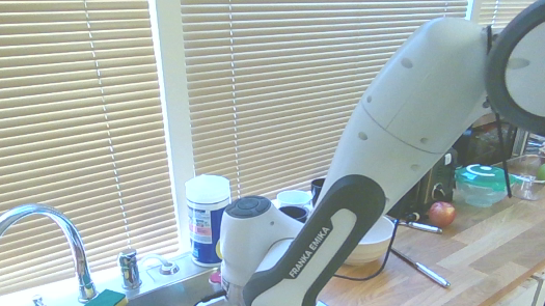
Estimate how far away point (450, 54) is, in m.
0.37
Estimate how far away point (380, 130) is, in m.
0.43
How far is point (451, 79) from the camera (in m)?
0.38
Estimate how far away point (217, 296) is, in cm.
67.8
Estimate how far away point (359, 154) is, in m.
0.44
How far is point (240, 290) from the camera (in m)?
0.66
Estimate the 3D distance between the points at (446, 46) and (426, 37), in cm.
2.4
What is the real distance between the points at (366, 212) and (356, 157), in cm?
6.0
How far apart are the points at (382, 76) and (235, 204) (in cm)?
27.4
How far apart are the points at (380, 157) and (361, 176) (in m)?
0.03
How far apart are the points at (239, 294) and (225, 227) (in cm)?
12.1
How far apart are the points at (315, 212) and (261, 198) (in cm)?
16.1
